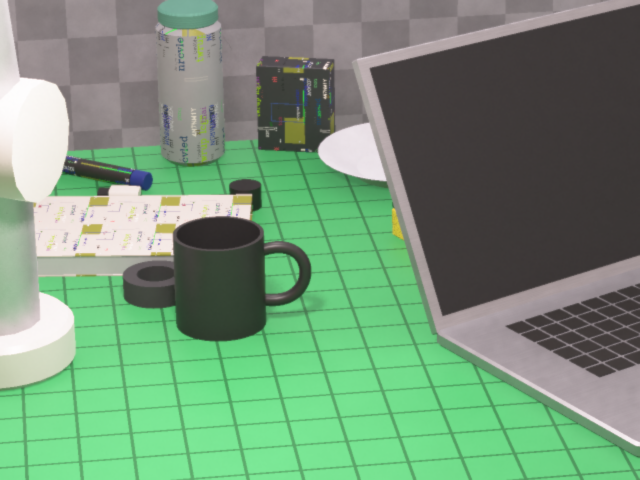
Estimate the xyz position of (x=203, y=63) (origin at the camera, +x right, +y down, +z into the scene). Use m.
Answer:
(-0.106, -0.161, 2.159)

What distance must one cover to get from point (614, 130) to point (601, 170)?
0.038 metres

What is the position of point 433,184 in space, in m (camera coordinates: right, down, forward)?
(0.089, -0.043, 1.850)

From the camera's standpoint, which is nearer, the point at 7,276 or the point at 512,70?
the point at 7,276

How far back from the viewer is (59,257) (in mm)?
1964

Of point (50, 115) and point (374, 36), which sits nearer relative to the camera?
point (50, 115)

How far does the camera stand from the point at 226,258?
1820 mm

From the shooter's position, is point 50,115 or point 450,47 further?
point 450,47

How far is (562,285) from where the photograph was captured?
1.896m

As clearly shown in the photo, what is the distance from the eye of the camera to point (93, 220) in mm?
2032

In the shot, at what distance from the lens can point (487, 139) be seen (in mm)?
1883

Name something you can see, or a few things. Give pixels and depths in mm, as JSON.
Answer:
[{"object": "box", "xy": [295, 103], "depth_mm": 2214}, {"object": "book", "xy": [118, 229], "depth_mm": 2012}]

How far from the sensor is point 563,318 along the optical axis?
1.846 metres

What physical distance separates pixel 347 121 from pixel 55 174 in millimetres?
873

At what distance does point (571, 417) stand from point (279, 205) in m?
0.481

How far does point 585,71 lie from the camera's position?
194.3 centimetres

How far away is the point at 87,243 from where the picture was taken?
78.15 inches

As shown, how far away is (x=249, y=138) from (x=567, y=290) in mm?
765
